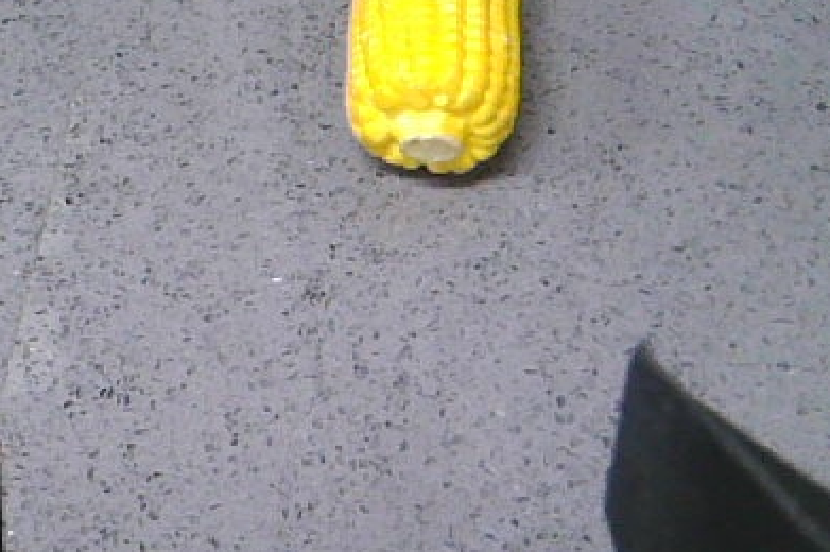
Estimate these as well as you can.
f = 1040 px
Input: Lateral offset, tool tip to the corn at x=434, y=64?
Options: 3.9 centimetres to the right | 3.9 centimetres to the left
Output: 3.9 centimetres to the right
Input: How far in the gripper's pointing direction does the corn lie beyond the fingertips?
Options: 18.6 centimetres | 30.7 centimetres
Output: 18.6 centimetres
